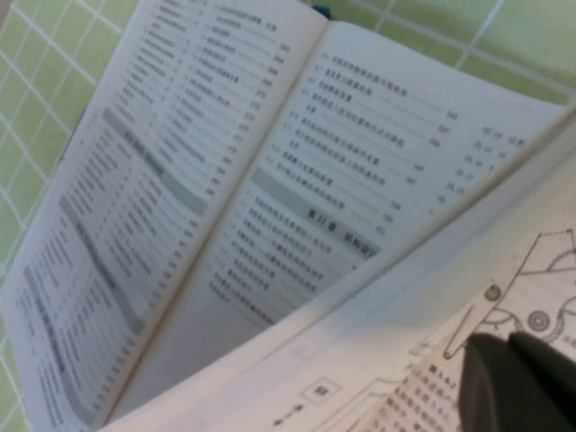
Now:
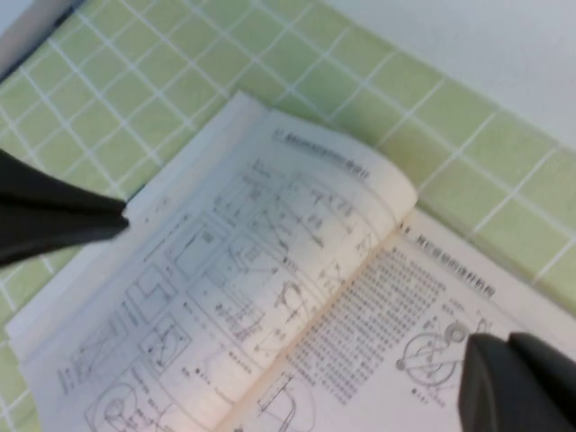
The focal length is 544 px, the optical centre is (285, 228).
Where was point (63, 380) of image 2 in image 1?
[44, 371]
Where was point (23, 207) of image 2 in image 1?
moved
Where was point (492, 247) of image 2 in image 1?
[489, 59]
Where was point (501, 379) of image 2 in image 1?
on the gripper
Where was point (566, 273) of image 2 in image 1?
out of view
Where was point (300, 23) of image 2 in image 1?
out of view
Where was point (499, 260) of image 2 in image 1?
[500, 76]
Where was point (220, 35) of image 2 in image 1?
out of view
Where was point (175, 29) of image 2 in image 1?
out of view
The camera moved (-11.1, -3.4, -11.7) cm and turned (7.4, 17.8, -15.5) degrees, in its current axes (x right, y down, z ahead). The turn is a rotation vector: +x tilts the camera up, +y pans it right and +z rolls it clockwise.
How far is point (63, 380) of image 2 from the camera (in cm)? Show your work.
In image 1: (44, 371)
Lens distortion: small
Corrected for the turn = (44, 371) rotated by (-7.4, -17.8, 15.5) degrees = (-268, 376)
Shift in x = -268 − 63 = -331 px
Pixels from centre = -268 − 285 = -553 px
Depth = (focal length × move right − pixels from centre × move ahead) / shift = (544 × (-11.1) − (-553) × (-11.7)) / (-331) = (-6038.4 − 6470.1) / (-331) = -12508.5 / (-331) = 37.8 cm
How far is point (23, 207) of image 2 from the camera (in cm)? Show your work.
In image 1: it moved, so can't triangulate
Depth by eye ≈ 14.0 cm
